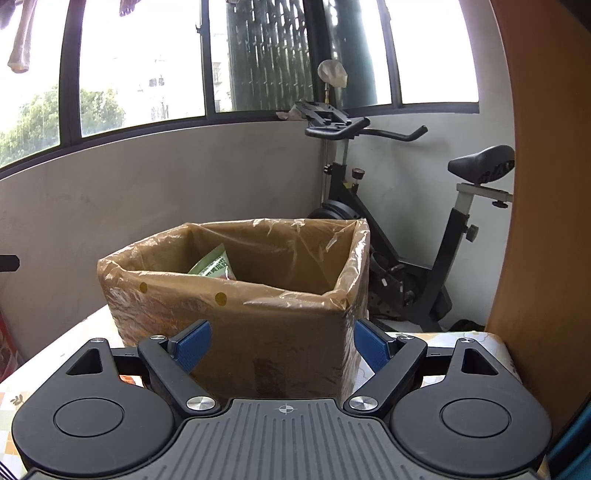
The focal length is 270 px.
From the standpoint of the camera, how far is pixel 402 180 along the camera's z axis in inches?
45.48

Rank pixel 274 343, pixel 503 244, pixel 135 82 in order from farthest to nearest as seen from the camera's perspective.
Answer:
pixel 135 82
pixel 503 244
pixel 274 343

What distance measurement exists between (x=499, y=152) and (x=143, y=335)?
823mm

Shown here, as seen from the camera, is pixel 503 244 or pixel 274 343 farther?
pixel 503 244

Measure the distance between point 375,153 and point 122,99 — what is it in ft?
4.219

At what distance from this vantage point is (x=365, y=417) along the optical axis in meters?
0.053

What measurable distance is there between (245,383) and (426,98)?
1.382m

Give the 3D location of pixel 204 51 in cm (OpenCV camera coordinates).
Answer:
(-41.5, -107.7, 111.2)

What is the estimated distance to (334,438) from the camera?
47mm

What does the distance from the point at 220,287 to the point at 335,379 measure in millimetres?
116

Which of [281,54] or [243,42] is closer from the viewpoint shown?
[243,42]

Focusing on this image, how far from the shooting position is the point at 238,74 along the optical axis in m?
1.323

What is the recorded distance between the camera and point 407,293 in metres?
0.957

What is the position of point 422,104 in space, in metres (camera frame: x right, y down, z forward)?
(0.657, -0.726, 1.058)

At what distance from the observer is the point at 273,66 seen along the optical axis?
142.2cm

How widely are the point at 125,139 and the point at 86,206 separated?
0.335m

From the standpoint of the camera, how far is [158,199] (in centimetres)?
112.2

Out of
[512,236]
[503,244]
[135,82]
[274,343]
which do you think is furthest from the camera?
[135,82]

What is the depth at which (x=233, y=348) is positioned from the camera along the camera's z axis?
22.0cm

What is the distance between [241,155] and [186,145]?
27.4cm

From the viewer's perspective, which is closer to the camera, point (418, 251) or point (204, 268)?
point (204, 268)

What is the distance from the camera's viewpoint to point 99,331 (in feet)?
1.690

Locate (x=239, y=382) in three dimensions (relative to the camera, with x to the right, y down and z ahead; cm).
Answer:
(-4.2, 11.7, 23.8)
